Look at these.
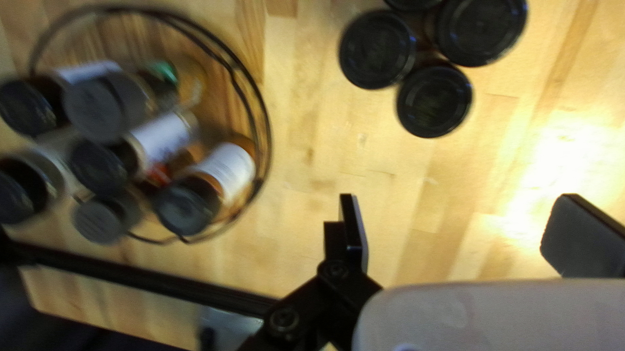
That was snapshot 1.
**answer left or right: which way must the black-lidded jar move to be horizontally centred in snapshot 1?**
left

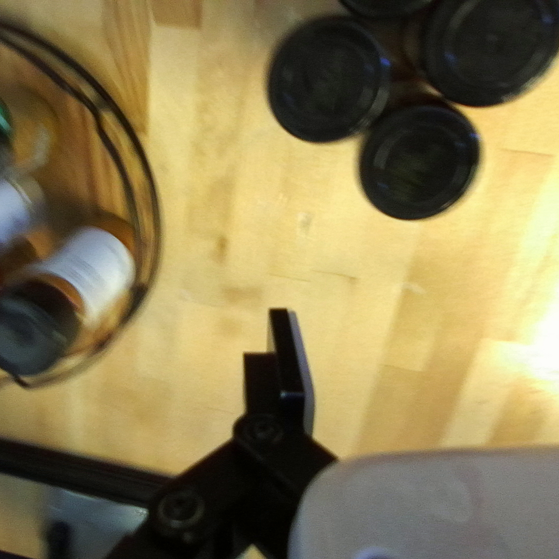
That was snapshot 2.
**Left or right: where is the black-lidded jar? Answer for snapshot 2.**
right

